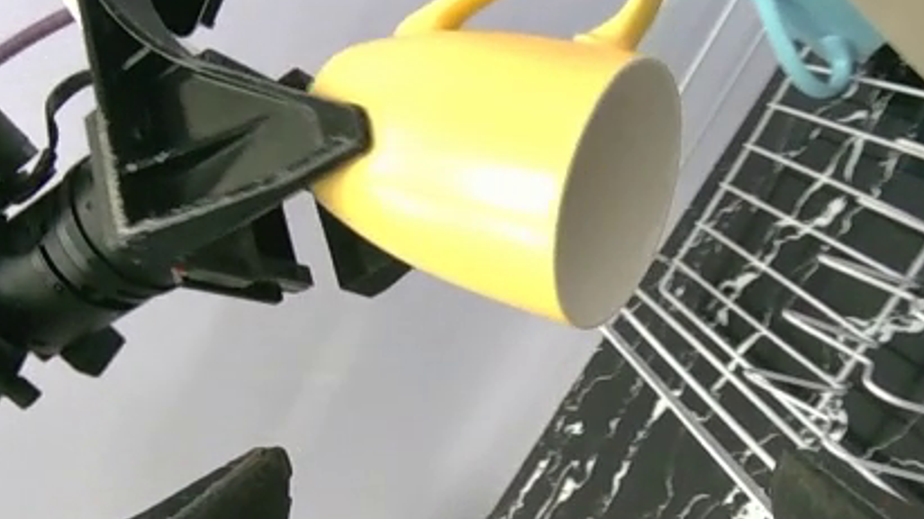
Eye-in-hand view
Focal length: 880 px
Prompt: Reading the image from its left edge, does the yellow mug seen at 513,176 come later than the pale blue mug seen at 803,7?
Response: No

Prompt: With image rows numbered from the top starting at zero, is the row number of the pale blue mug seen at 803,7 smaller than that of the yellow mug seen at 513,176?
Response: Yes

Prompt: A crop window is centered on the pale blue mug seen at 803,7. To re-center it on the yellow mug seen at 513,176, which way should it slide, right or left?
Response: Left

